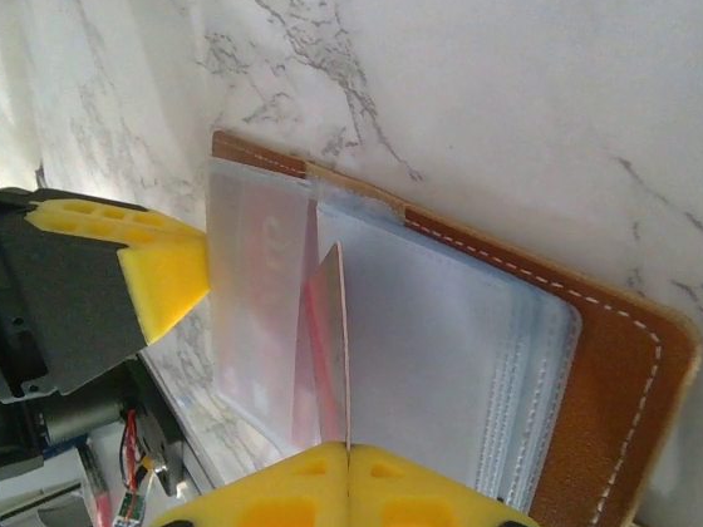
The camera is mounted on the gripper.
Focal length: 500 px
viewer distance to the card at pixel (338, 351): 12 cm.
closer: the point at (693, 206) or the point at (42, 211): The point at (693, 206).
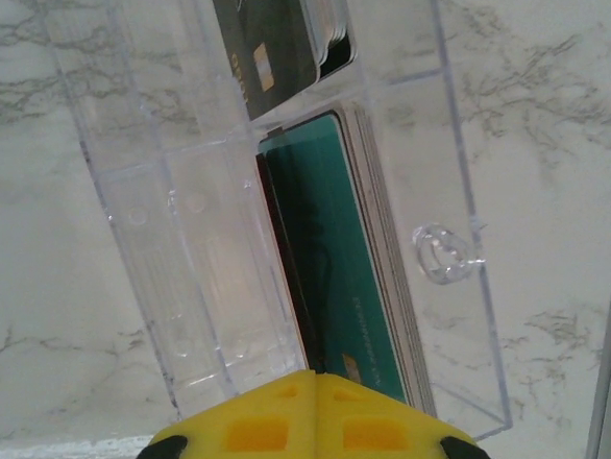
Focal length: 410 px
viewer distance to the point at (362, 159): 8 cm.
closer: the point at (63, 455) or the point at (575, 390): The point at (63, 455).
